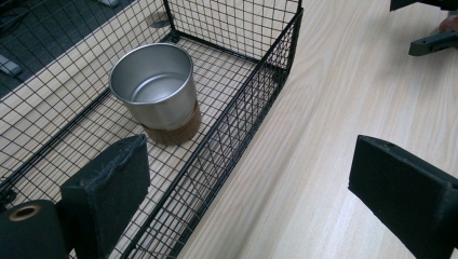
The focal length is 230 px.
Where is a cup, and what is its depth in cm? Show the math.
Location: (151, 81)
Endpoints: (147, 45), (161, 142)
Size in the image = √((161 - 147)² + (142 - 45)²) = 98 px
Actual size ≈ 10.3 cm
Depth = focal length · actual size / size in the image = 230 · 10.3 / 98 = 24.2 cm
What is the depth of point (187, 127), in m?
0.255
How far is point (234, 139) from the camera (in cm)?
27.9
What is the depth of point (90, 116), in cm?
30.8
